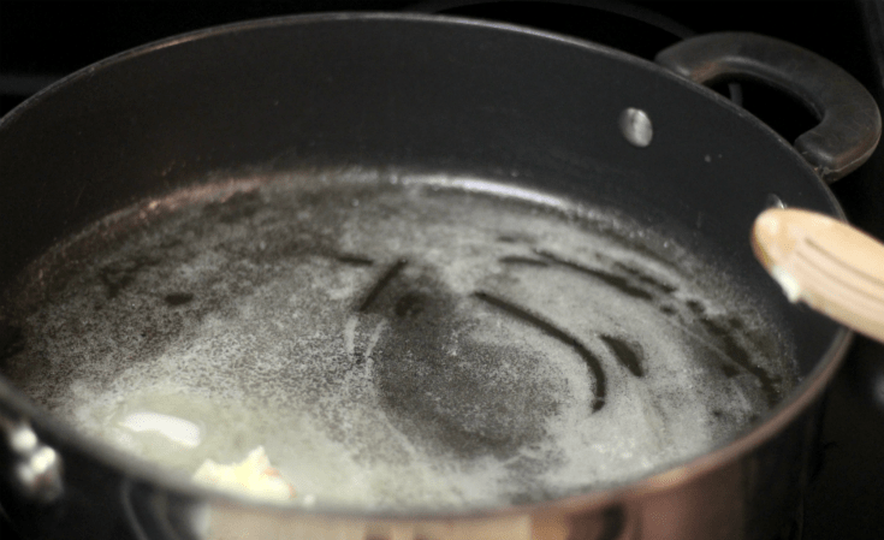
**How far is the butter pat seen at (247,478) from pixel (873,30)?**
Close to 29.1 cm.

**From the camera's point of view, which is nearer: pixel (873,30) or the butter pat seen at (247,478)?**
The butter pat seen at (247,478) is closer to the camera.

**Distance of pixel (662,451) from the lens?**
Pixel (662,451) sits about 44.7 cm away.

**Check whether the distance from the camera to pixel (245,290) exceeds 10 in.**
Yes

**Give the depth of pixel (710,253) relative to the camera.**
54.2 cm from the camera.

